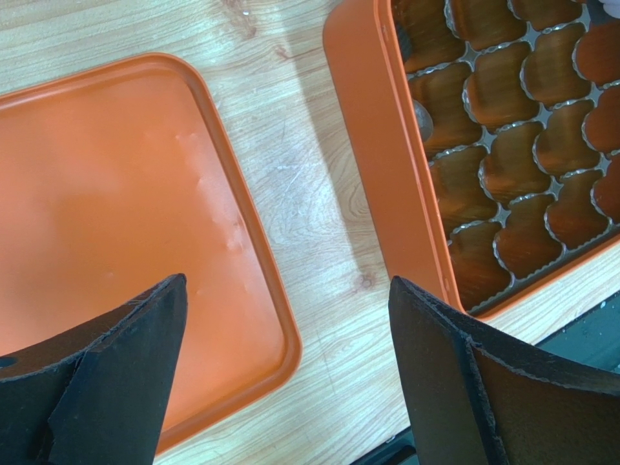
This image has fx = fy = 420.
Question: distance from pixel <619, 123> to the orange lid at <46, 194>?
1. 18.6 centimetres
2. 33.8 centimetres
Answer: 2

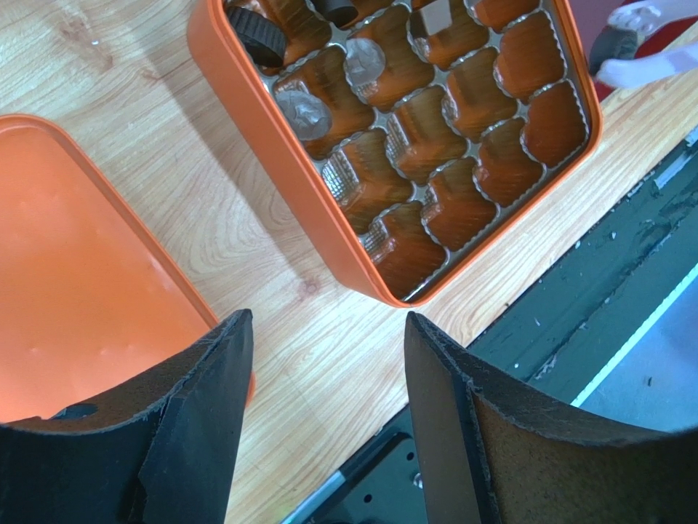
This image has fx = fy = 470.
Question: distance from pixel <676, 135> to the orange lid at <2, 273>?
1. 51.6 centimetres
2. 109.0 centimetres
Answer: 1

